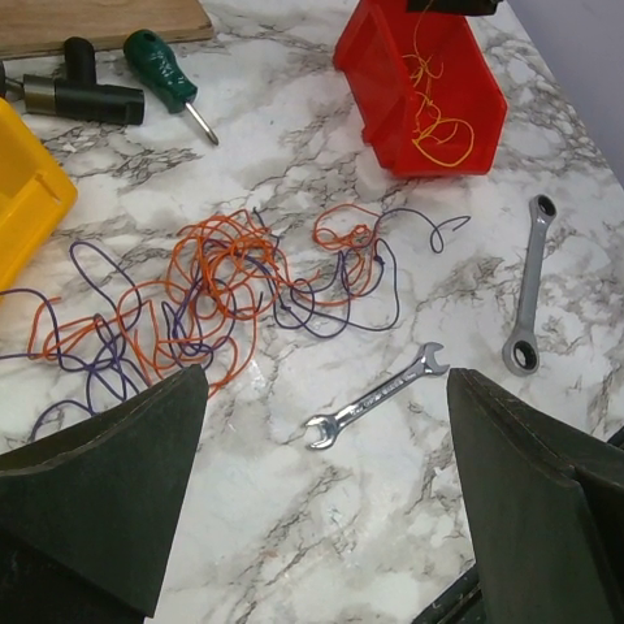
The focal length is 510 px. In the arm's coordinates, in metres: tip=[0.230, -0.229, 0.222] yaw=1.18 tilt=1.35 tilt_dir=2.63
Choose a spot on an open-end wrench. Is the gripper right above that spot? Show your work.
Open-end wrench: at (332, 423)
Spot straight below the gripper: (193, 477)
Offset right in the picture ≈ 0.092 m
Offset up in the picture ≈ 0.043 m
Picture right, in the arm's axes = (cos(yaw), sin(yaw)) = (cos(1.18), sin(1.18)) = (0.381, 0.925)
Picture up, in the arm's axes = (-sin(yaw), cos(yaw)) = (-0.925, 0.381)
Move = offset right × picture right + offset up × picture up = 0.092 × (0.381, 0.925) + 0.043 × (-0.925, 0.381) = (-0.005, 0.101) m
Target = tip + move = (0.230, -0.229) + (-0.005, 0.101) = (0.225, -0.128) m
Distance to move = √((-0.005)² + 0.101²) = 0.101 m
Lined up (within 0.02 m)? 0.101 ≥ 0.02, so no
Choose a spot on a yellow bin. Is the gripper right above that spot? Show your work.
Yellow bin: at (29, 187)
Spot straight below the gripper: (193, 477)
Offset right in the picture ≈ -0.121 m
Offset up in the picture ≈ 0.144 m
Picture right, in the arm's axes = (cos(yaw), sin(yaw)) = (cos(1.18), sin(1.18)) = (0.381, 0.925)
Picture up, in the arm's axes = (-sin(yaw), cos(yaw)) = (-0.925, 0.381)
Move = offset right × picture right + offset up × picture up = -0.121 × (0.381, 0.925) + 0.144 × (-0.925, 0.381) = (-0.179, -0.057) m
Target = tip + move = (0.230, -0.229) + (-0.179, -0.057) = (0.051, -0.286) m
Distance to move = √((-0.179)² + (-0.057)²) = 0.188 m
Lined up (within 0.02 m)? 0.188 ≥ 0.02, so no
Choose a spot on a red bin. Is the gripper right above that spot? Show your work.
Red bin: at (404, 94)
Spot straight below the gripper: (193, 477)
Offset right in the picture ≈ 0.118 m
Offset up in the picture ≈ 0.306 m
Picture right, in the arm's axes = (cos(yaw), sin(yaw)) = (cos(1.18), sin(1.18)) = (0.381, 0.925)
Picture up, in the arm's axes = (-sin(yaw), cos(yaw)) = (-0.925, 0.381)
Move = offset right × picture right + offset up × picture up = 0.118 × (0.381, 0.925) + 0.306 × (-0.925, 0.381) = (-0.238, 0.226) m
Target = tip + move = (0.230, -0.229) + (-0.238, 0.226) = (-0.008, -0.003) m
Distance to move = √((-0.238)² + 0.226²) = 0.328 m
Lined up (within 0.02 m)? 0.328 ≥ 0.02, so no
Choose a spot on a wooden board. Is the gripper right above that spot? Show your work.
Wooden board: at (12, 29)
Spot straight below the gripper: (193, 477)
Offset right in the picture ≈ -0.166 m
Offset up in the picture ≈ 0.288 m
Picture right, in the arm's axes = (cos(yaw), sin(yaw)) = (cos(1.18), sin(1.18)) = (0.381, 0.925)
Picture up, in the arm's axes = (-sin(yaw), cos(yaw)) = (-0.925, 0.381)
Move = offset right × picture right + offset up × picture up = -0.166 × (0.381, 0.925) + 0.288 × (-0.925, 0.381) = (-0.330, -0.044) m
Target = tip + move = (0.230, -0.229) + (-0.330, -0.044) = (-0.100, -0.273) m
Distance to move = √((-0.330)² + (-0.044)²) = 0.333 m
Lined up (within 0.02 m)? 0.333 ≥ 0.02, so no
